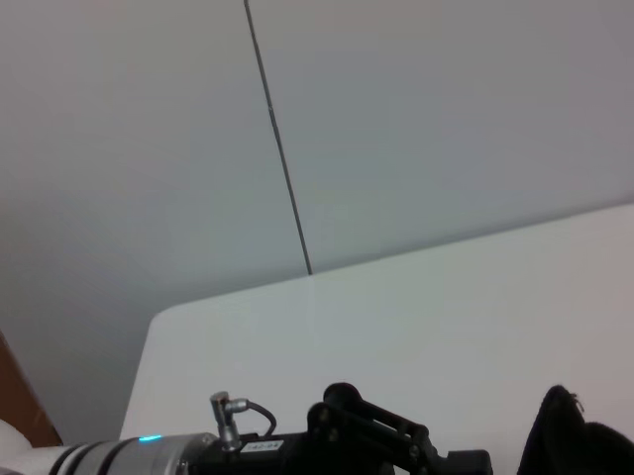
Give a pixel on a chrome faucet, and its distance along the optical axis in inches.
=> I don't see the chrome faucet anywhere in the frame.
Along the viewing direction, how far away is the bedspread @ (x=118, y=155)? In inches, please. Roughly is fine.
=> I don't see any bedspread in this image.
